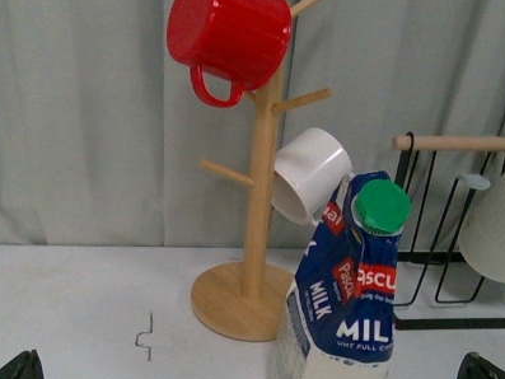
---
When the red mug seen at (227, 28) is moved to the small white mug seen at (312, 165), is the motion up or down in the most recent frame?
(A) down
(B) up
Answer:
(A) down
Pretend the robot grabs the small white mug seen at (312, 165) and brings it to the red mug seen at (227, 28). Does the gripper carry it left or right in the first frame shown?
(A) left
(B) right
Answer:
(A) left
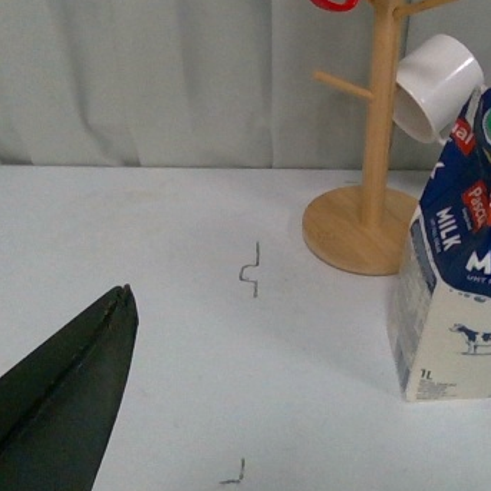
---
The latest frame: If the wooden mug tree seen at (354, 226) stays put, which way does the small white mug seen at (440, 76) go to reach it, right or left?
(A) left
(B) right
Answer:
(A) left
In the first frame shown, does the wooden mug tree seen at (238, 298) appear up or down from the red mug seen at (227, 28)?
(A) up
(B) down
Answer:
(B) down
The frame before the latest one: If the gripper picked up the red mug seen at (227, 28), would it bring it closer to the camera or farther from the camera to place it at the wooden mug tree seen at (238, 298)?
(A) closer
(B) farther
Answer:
(B) farther
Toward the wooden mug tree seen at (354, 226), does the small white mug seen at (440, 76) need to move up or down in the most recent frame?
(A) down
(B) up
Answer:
(A) down
